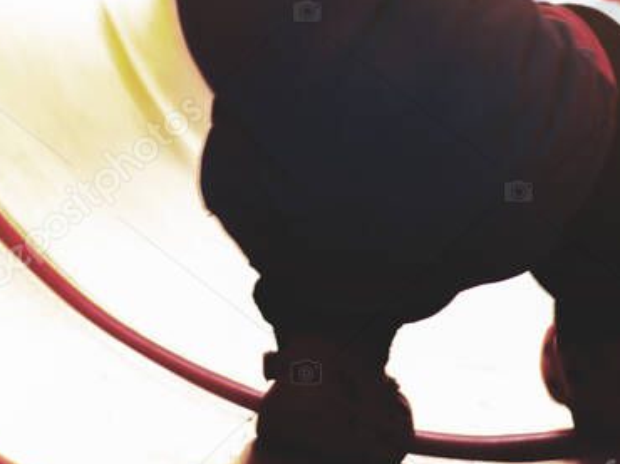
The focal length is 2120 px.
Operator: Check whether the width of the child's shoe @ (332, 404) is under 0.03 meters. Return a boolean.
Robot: false
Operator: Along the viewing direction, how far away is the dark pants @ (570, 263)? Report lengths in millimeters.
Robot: 1247 millimeters
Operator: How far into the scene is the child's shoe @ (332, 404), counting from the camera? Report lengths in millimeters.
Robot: 1199 millimeters
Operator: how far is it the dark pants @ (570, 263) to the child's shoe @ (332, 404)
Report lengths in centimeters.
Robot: 16.3 centimeters
